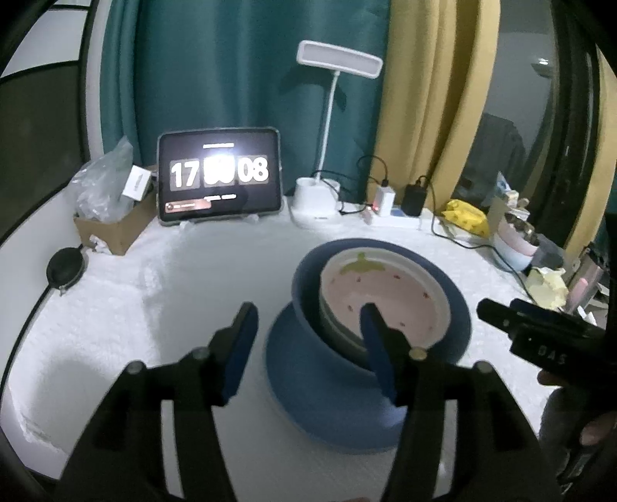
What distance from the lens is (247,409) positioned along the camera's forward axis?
17.8 cm

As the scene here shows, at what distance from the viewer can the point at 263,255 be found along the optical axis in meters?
0.37

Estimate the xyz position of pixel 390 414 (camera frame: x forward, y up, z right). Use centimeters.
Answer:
(17.1, -15.4, 7.9)

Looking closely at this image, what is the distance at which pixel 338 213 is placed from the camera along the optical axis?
0.50m

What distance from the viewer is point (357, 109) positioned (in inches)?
18.01

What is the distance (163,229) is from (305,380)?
1.205 feet

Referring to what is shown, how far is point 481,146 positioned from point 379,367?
103.4cm

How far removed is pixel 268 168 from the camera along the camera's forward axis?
0.44 meters

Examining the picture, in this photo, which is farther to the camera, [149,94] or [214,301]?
[149,94]

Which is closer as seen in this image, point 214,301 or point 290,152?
point 214,301

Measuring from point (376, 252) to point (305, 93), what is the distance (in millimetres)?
342

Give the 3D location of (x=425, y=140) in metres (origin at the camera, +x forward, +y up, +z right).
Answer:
(0.454, 0.249, 0.274)

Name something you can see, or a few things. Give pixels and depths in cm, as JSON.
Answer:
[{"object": "cardboard box", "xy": [112, 228], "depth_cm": 27.6}, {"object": "dark blue bowl", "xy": [309, 309], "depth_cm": 17.8}, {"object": "dark blue plate", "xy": [328, 409], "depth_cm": 17.6}, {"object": "pink strawberry-patterned bowl", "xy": [386, 297], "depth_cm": 23.7}]

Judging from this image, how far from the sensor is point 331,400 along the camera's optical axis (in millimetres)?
183

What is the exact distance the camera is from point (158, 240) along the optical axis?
35.8 centimetres

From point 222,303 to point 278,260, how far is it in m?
0.12

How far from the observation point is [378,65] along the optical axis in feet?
1.04

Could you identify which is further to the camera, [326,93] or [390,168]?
[390,168]
